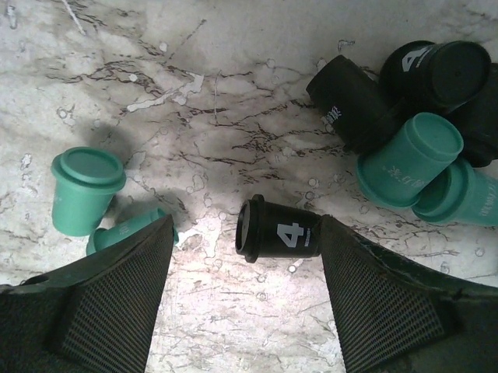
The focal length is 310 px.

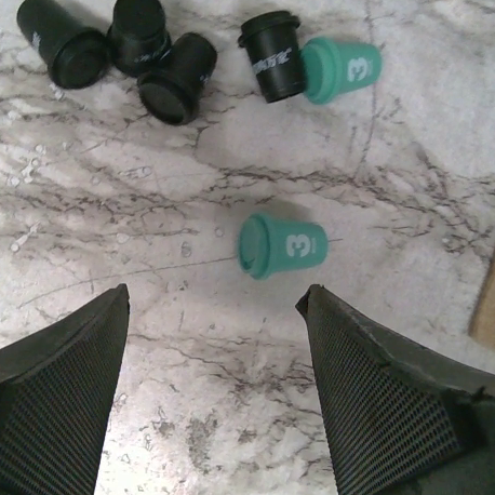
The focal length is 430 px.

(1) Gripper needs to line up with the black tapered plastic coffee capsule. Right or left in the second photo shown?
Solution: Left.
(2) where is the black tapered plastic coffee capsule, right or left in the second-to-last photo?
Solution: Right.
